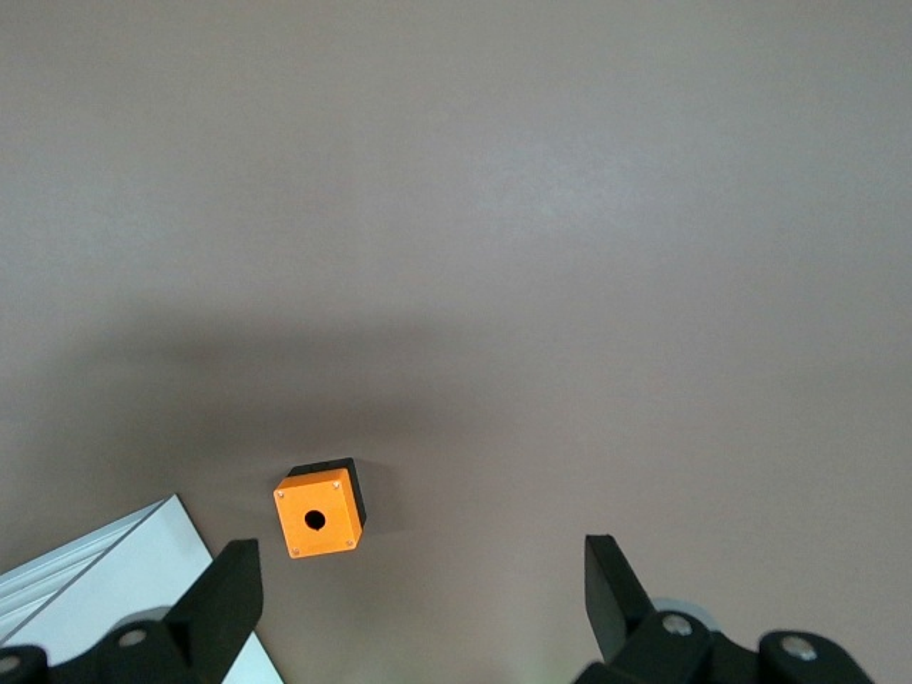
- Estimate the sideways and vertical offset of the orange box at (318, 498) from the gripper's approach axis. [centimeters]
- left 12.9 cm, down 14.2 cm
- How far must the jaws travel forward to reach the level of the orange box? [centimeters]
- 38.4 cm
